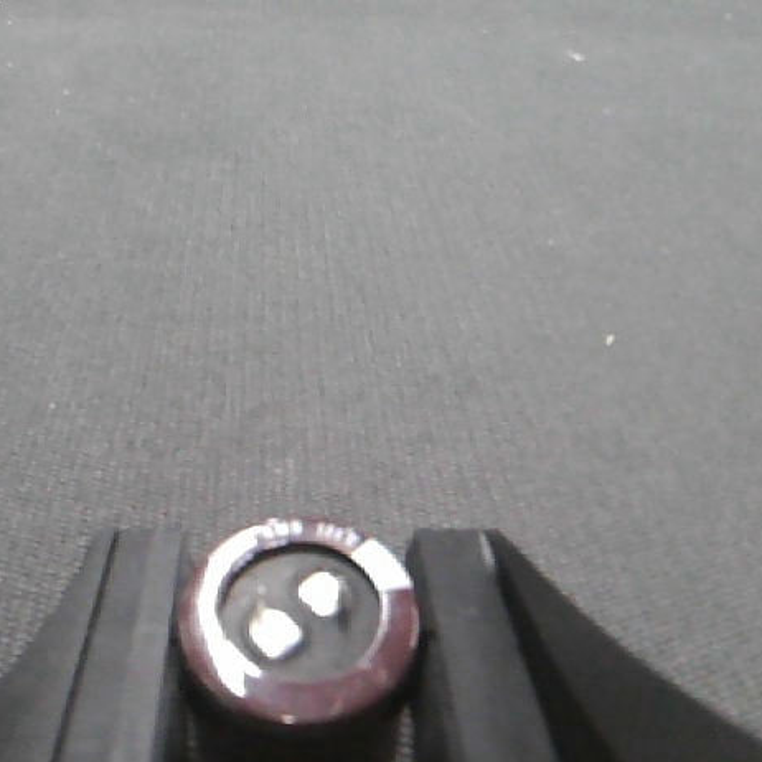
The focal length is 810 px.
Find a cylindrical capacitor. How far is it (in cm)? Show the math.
Pixel: (296, 617)
Edge pixels: (183, 655), (414, 655)
Size in pixels = 414 - 183 = 231 px
Actual size ≈ 2.4 cm
Distance from the camera = focal length · actual size / size in pixels = 810 · 2.4 / 231 = 8.4 cm
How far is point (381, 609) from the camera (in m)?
0.089
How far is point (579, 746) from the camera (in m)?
0.066
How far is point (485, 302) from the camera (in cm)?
24.0
